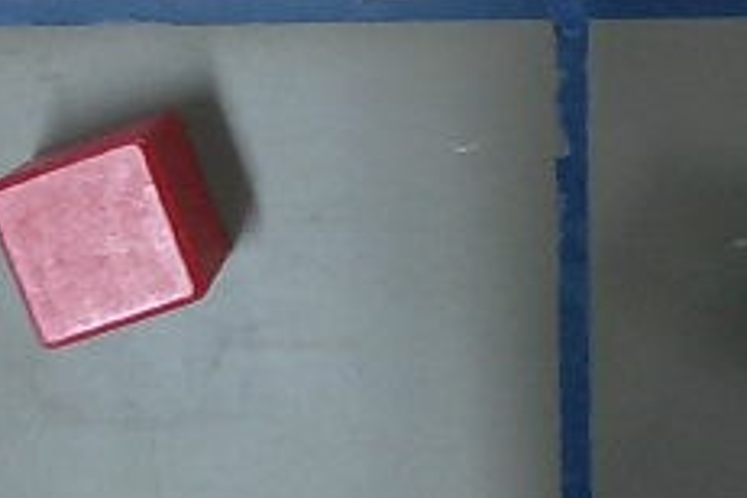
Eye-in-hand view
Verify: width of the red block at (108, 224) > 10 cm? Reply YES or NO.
NO
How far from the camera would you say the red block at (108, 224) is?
16.2 in
